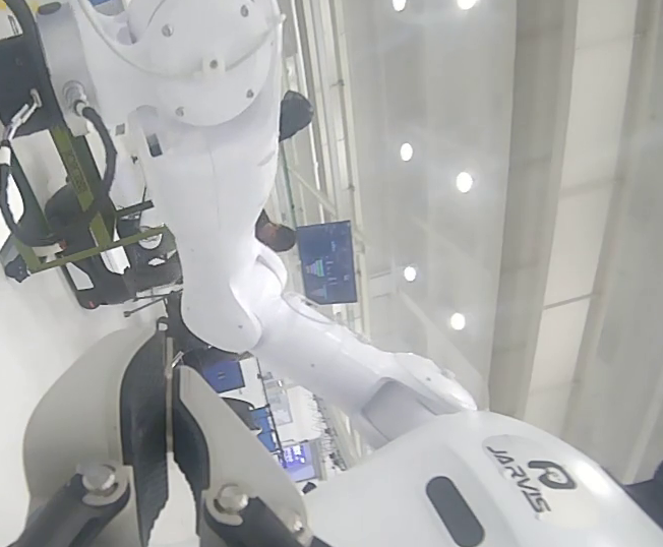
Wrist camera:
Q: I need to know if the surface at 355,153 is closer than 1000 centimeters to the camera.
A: yes
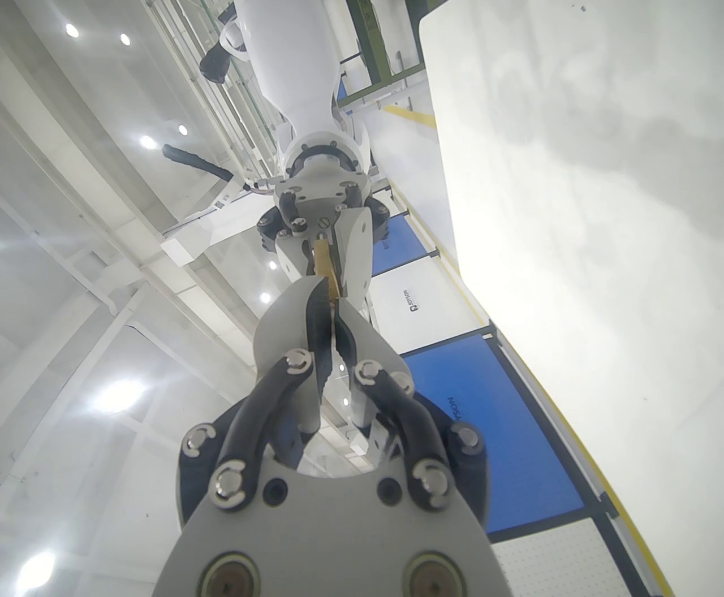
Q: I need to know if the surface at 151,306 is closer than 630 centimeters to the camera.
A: yes
